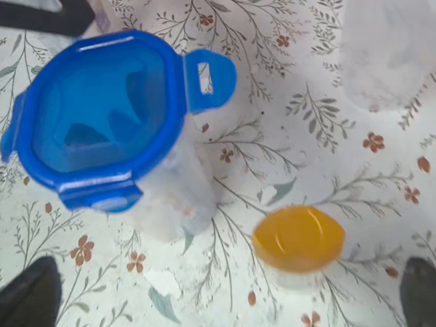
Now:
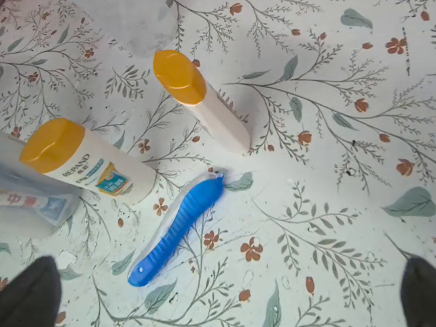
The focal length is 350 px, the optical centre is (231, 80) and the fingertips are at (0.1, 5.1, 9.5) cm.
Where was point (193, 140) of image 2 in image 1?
[387, 270]
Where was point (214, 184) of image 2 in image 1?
out of view
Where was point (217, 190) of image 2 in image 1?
out of view
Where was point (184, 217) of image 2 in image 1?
out of view
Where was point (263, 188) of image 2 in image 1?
out of view
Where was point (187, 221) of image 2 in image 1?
out of view
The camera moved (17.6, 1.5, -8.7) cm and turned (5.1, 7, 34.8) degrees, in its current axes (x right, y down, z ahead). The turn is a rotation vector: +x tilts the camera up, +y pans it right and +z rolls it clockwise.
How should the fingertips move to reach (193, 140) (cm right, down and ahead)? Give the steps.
Same point in image 1: (387, 270)
Lens distortion: small
Without the rotation = (387, 270) rotated by (-5.1, -7, -34.8) degrees = (431, 186)
Disparity in x = 431 − 193 = 238 px
Pixels from centre = 431 − 231 = 200 px
Depth = (focal length × move right − pixels from centre × move ahead) ÷ disparity = (350 × 17.6 − 200 × (-8.7)) ÷ 238 = (6160 − (-1740)) ÷ 238 = 7900 ÷ 238 = 33.2 cm
Right of the camera ≈ -3.6 cm
Down from the camera ≈ 5.3 cm
Offset = (right, down, depth) − fingertips = (-3.6, 5.3, 33.2) − (0.1, 5.1, 9.5) = (-3.7, 0.2, 23.7) cm
Is that point where the fingertips would close? no
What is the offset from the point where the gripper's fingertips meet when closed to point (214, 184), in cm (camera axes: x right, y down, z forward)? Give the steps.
Same point in image 1: out of view, so can't triangulate
Depth by eye ≈ 29.6 cm
Right of the camera ≈ -1.4 cm
Down from the camera ≈ 8.2 cm
Offset = (right, down, depth) − fingertips = (-1.4, 8.2, 29.6) − (0.1, 5.1, 9.5) = (-1.5, 3.1, 20.1) cm
Is that point where the fingertips would close? no
